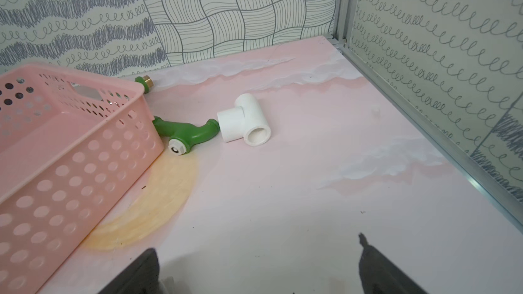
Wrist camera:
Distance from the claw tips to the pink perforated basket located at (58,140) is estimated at 392mm.
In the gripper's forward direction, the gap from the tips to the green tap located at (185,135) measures 182mm.
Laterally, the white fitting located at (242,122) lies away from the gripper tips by 21mm left.
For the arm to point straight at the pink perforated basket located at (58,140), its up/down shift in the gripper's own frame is 60mm down.
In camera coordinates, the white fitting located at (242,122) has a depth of 263mm.
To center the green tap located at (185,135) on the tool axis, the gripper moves 94mm left and 28mm down.
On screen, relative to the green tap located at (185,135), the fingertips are lower.
